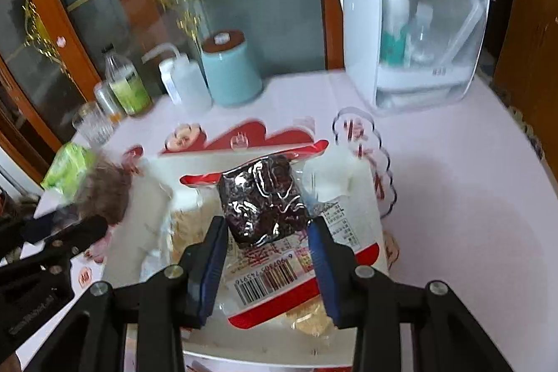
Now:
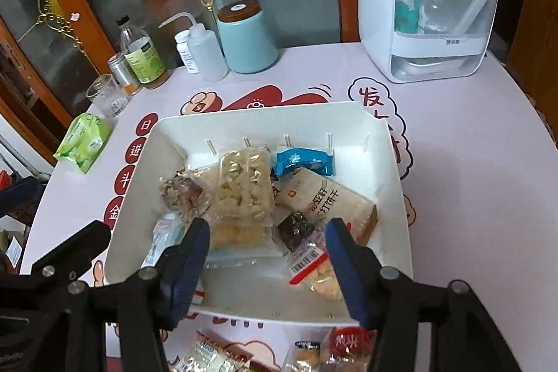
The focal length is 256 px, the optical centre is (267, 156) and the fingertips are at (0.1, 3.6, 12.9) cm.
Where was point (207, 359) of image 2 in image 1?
out of view
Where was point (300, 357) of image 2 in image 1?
out of view
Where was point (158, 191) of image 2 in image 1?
[145, 228]
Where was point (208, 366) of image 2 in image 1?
out of view
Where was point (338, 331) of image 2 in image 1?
[320, 370]
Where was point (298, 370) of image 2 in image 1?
out of view
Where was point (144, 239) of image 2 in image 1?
[132, 275]
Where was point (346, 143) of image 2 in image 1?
[330, 182]
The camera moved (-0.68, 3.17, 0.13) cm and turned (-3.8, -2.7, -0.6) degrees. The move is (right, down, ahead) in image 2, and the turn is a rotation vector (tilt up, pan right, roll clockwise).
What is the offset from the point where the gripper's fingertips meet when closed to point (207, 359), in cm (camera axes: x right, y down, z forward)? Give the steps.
Match in image 1: out of view, so can't triangulate
Depth by eye ≈ 21.1 cm
Right of the camera ≈ -6.6 cm
Down from the camera ≈ 22.4 cm
Offset = (right, down, depth) - fingertips = (-6.6, 22.4, 21.1) - (0.1, 3.6, 12.9) = (-6.7, 18.8, 8.2) cm
Between the fingers? no
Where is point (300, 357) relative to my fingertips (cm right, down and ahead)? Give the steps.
Match in image 1: out of view, so can't triangulate
Depth by eye ≈ 18.7 cm
Right of the camera ≈ 3.1 cm
Down from the camera ≈ 19.1 cm
Offset = (right, down, depth) - fingertips = (3.1, 19.1, 18.7) - (0.1, 3.6, 12.9) = (3.0, 15.5, 5.8) cm
Between the fingers? no
